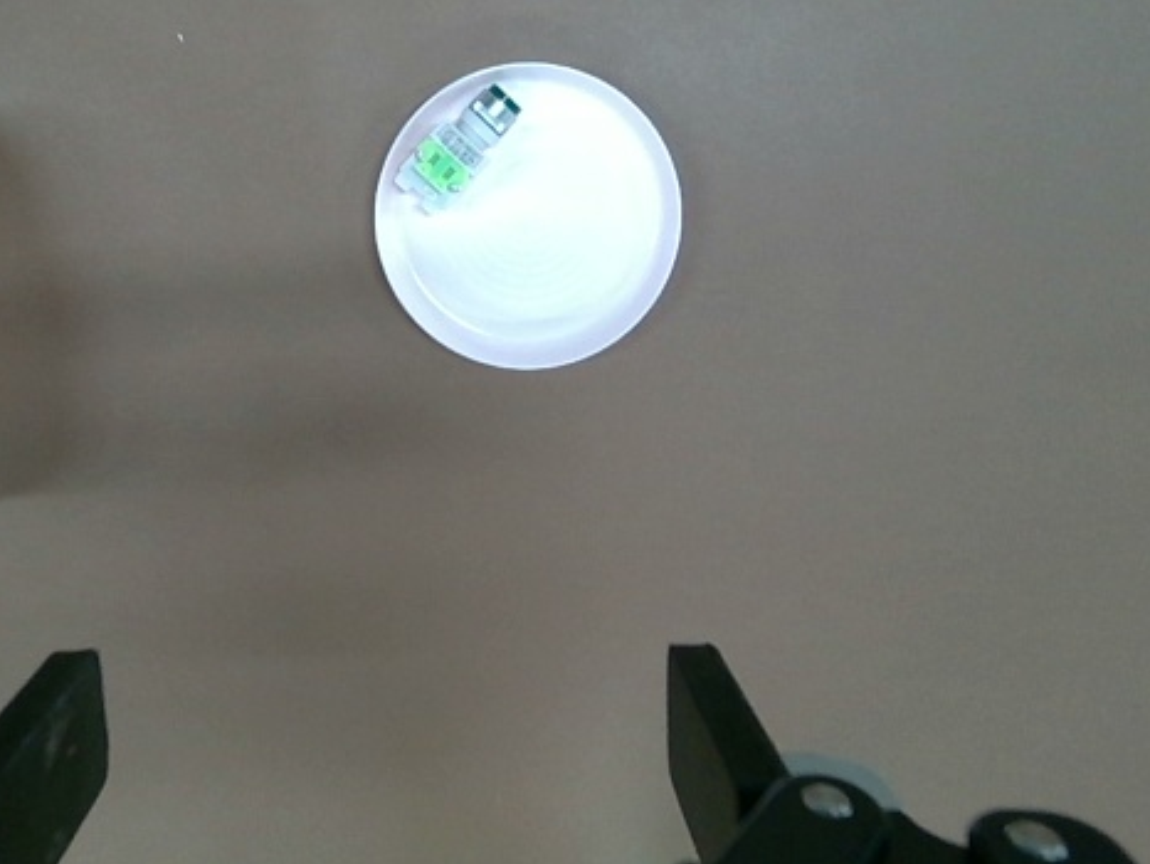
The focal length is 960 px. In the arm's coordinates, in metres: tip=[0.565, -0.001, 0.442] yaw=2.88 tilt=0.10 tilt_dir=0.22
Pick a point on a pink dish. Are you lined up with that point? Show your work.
Pink dish: at (571, 275)
Where the gripper would land: (489, 297)
Gap right in the picture ≈ 0.050 m
Gap up in the picture ≈ 0.013 m
Picture right, in the arm's axes = (cos(yaw), sin(yaw)) = (cos(2.88), sin(2.88)) = (-0.966, 0.259)
Picture up, in the arm's axes = (-sin(yaw), cos(yaw)) = (-0.259, -0.966)
Move = gap right × picture right + gap up × picture up = 0.050 × (-0.966, 0.259) + 0.013 × (-0.259, -0.966) = (-0.052, 0.000) m
Target = tip + move = (0.565, -0.001) + (-0.052, 0.000) = (0.513, -0.001) m
Length of the move = √((-0.052)² + 0.000²) = 0.052 m
Lined up (within 0.02 m)? 0.052 ≥ 0.02, so no
